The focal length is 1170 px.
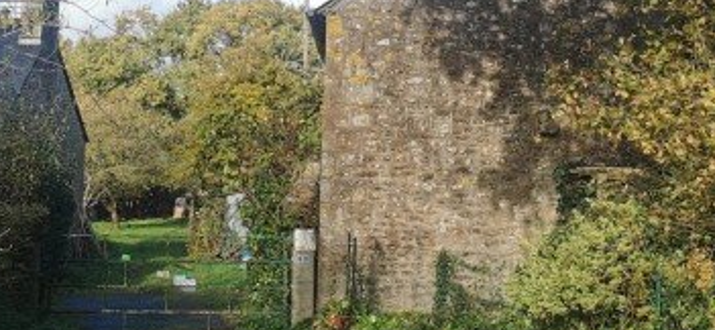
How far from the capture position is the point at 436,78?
18579 millimetres

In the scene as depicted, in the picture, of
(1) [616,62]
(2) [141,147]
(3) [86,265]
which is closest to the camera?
(1) [616,62]

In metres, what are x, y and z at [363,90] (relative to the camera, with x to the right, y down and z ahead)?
(0.10, -1.18, 18.62)

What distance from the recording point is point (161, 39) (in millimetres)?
62351

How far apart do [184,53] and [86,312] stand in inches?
1703

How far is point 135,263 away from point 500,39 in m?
16.9

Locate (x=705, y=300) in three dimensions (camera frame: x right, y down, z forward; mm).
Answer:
(3653, 1419, 12189)

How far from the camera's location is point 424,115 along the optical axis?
1863 centimetres

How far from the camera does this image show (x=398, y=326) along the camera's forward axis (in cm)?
1795

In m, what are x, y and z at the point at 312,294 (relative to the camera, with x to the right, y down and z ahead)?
(-0.71, 2.06, 18.81)

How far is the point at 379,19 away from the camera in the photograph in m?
18.6

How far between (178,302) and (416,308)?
22.0 feet

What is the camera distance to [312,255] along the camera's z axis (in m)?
18.8

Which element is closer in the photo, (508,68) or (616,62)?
(616,62)

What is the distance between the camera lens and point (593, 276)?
14.4 meters

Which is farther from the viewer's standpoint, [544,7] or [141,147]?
[141,147]

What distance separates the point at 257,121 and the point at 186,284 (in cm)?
993

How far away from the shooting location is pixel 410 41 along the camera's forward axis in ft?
61.0

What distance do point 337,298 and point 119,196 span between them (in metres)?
36.0

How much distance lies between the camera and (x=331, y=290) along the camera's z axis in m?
18.8

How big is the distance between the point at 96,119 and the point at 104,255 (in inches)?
590

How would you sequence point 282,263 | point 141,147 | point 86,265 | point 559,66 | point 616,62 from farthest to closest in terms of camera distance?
point 141,147 > point 86,265 > point 282,263 > point 559,66 > point 616,62
